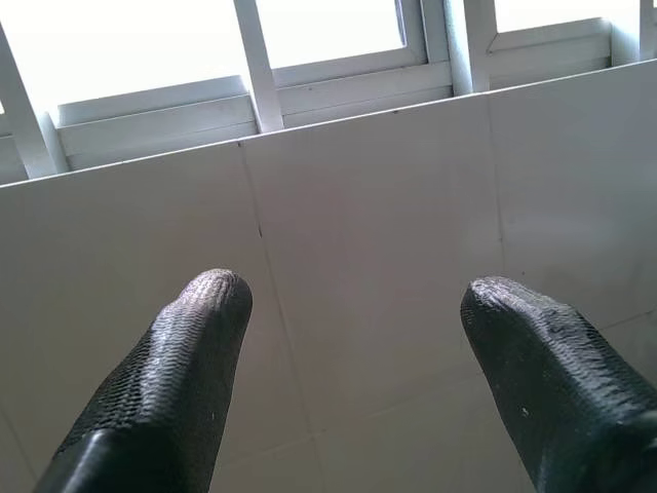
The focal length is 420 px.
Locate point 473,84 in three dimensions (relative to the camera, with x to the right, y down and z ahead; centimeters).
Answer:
(12.8, -14.6, 37.2)

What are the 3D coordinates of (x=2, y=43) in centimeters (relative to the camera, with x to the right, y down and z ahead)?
(-22.0, -13.6, 27.7)

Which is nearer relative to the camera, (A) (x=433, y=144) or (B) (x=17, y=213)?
(B) (x=17, y=213)

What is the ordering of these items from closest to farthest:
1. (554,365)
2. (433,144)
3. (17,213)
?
(554,365) → (17,213) → (433,144)

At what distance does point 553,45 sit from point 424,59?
5.75 inches

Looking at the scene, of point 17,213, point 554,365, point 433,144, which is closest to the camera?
point 554,365

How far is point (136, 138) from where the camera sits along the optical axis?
33.1 centimetres

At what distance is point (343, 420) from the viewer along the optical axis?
34.8 cm

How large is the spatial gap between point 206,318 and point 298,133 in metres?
0.23

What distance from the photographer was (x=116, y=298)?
27.6 centimetres

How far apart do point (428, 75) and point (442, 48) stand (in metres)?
0.03

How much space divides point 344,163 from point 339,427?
0.714 ft

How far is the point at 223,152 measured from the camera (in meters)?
0.27

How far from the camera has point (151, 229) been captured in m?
0.27

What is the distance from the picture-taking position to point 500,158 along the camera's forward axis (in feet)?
1.09

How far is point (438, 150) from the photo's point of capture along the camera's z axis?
315 mm

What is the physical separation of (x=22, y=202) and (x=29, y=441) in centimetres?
16.6

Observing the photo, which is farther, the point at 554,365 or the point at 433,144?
the point at 433,144

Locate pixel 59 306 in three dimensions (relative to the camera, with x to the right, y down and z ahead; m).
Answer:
(-0.177, 0.039, 0.268)

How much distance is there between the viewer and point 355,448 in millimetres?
358

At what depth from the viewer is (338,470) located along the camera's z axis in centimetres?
35.9

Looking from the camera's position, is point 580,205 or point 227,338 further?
point 580,205
